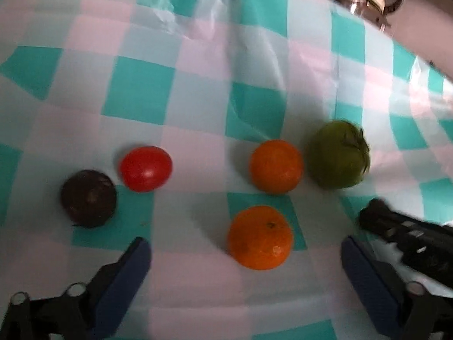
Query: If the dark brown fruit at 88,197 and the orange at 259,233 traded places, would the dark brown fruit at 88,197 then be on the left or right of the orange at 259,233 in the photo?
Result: Right
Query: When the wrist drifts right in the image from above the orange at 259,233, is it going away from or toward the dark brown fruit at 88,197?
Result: Away from
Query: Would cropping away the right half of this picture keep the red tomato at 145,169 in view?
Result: Yes
